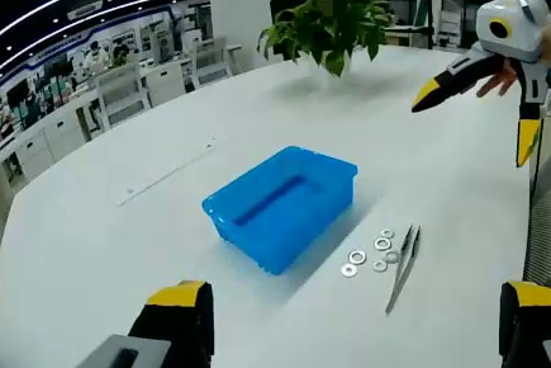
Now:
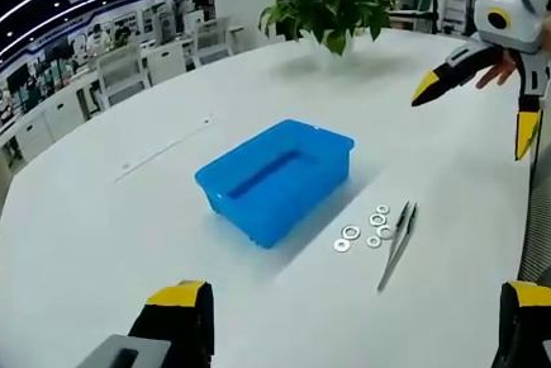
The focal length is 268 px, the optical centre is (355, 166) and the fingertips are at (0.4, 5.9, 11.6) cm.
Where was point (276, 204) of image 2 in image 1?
[283, 231]
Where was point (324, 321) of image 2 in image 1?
[334, 344]
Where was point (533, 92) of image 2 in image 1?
[534, 100]
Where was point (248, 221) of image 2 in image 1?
[256, 248]
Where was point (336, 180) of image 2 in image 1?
[340, 206]
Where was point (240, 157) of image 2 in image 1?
[245, 185]
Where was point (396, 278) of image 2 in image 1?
[402, 300]
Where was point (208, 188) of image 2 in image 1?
[215, 216]
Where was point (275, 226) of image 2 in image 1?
[283, 253]
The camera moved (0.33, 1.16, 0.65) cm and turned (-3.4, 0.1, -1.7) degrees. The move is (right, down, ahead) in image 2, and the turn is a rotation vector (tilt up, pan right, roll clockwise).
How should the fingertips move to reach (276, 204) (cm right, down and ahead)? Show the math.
Same point in image 1: (283, 231)
Lens distortion: too large to triangulate
Estimated depth: about 24.1 cm
Right of the camera: about -7.3 cm
Down from the camera: about 3.6 cm
Offset = (right, down, depth) - fingertips = (-7.3, 3.6, 24.1) - (0.4, 5.9, 11.6) = (-7.7, -2.3, 12.5) cm
Is that point where the fingertips would close? no
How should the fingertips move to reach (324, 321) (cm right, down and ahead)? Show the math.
Same point in image 1: (334, 344)
Lens distortion: too large to triangulate
Estimated depth: about 19.5 cm
Right of the camera: about -2.5 cm
Down from the camera: about 13.0 cm
Offset = (right, down, depth) - fingertips = (-2.5, 13.0, 19.5) - (0.4, 5.9, 11.6) = (-2.9, 7.1, 7.9) cm
Is that point where the fingertips would close? no
